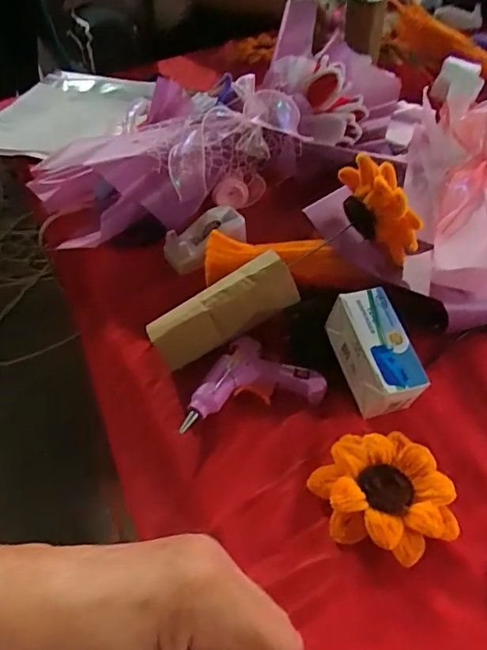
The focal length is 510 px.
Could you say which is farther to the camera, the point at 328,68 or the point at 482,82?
the point at 482,82

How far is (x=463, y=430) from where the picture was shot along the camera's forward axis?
455 mm

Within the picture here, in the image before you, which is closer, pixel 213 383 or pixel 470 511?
pixel 470 511

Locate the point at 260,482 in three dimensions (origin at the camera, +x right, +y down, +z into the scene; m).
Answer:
(0.015, 0.138, 0.444)

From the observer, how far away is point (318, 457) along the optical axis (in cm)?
44.8

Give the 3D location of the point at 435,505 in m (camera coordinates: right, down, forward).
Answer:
(0.148, 0.139, 0.392)

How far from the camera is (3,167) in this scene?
5.470ft

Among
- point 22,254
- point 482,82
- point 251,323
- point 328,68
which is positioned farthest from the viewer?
point 22,254

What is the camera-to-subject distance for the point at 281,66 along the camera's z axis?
0.663 m

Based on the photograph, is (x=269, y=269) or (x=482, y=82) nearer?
(x=269, y=269)

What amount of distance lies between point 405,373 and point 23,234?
1.375 meters

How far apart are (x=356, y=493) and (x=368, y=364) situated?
11.4 cm

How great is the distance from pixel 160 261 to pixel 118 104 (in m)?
0.468

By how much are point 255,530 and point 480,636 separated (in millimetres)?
176

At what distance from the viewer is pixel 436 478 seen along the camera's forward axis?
40.5 centimetres

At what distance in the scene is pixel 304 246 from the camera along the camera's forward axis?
574mm

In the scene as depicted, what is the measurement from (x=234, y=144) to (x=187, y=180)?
77 mm

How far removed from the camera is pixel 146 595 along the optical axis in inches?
7.01

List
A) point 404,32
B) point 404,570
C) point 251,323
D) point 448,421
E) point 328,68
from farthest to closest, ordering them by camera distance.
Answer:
point 404,32, point 328,68, point 251,323, point 448,421, point 404,570

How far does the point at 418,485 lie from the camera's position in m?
0.406

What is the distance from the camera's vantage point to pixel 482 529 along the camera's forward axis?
40.0cm

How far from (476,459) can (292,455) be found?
0.518 feet

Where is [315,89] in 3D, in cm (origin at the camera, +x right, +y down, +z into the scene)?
(9.3, -30.5, 65.8)
